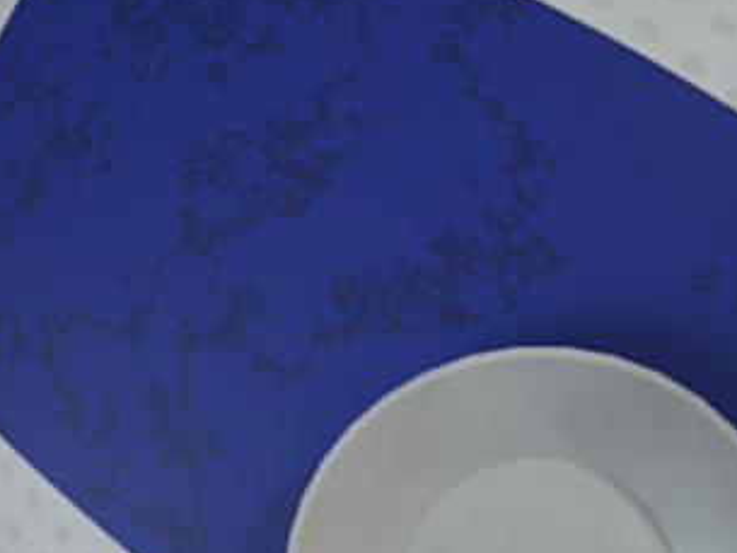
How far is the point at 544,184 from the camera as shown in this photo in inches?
9.86

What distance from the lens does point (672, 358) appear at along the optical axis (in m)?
0.23

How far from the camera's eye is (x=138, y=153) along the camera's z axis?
29.6 centimetres

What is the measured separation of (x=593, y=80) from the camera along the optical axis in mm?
248

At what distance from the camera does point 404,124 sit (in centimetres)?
26.6

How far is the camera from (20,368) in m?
0.31

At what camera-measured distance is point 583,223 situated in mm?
246

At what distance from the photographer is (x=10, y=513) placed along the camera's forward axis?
304 mm
